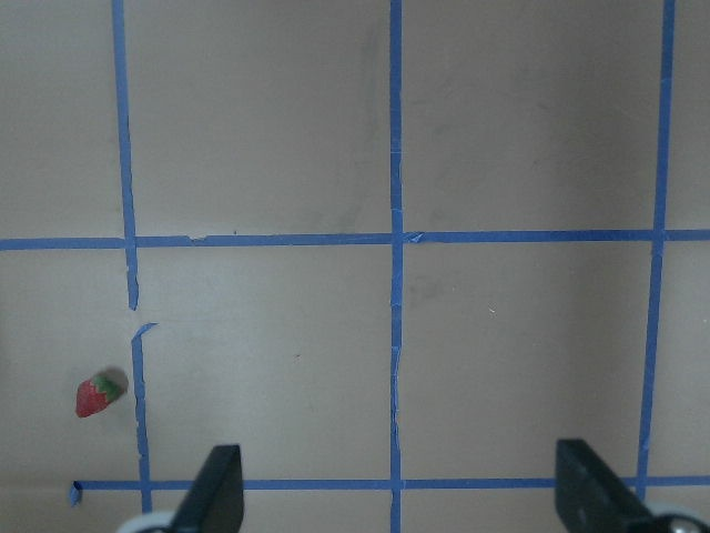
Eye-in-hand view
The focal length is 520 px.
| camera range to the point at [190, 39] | 44.9 centimetres |
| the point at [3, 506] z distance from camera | 50.3 centimetres |
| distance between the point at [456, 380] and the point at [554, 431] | 10.6 centimetres |
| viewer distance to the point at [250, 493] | 49.8 centimetres |
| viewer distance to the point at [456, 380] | 48.3 centimetres |
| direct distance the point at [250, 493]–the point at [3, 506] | 24.5 centimetres |
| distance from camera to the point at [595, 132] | 45.4 centimetres |
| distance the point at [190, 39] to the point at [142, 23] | 4.4 centimetres |
